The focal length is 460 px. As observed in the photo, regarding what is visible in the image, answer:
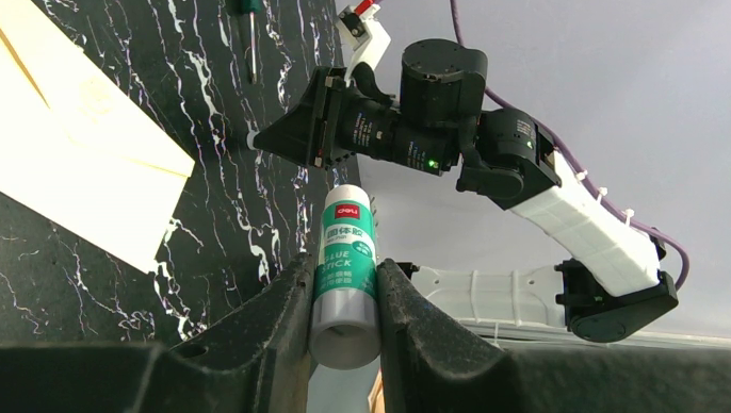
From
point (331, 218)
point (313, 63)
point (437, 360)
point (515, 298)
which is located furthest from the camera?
point (313, 63)

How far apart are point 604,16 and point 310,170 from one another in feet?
1.60

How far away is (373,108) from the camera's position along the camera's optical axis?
434mm

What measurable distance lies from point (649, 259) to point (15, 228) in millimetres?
549

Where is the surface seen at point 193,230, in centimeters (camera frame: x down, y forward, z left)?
(2.2, 42.1, 15.9)

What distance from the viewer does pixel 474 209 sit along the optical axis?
0.89 meters

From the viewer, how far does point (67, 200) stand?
298 millimetres

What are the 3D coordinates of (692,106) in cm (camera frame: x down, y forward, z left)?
(-14.8, 69.1, -48.5)

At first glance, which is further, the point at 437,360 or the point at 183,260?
the point at 183,260

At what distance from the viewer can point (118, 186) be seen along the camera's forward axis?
33.9 centimetres

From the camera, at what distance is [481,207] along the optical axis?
0.88m

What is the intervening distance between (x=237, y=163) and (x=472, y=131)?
24.8 centimetres

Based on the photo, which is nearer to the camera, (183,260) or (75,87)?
(75,87)

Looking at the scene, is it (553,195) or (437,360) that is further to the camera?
(553,195)

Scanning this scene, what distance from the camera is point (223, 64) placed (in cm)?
46.5

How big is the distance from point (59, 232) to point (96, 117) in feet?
0.28

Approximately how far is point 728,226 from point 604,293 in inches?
15.92

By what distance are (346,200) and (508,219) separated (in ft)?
2.50

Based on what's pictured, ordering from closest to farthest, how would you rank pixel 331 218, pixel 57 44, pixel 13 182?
1. pixel 331 218
2. pixel 13 182
3. pixel 57 44

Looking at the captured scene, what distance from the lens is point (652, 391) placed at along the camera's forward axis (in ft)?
0.10

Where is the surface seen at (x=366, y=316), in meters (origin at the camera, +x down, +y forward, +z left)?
(0.029, 0.121, 0.000)

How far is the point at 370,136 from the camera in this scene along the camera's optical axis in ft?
1.43

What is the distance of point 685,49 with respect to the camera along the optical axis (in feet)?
2.17
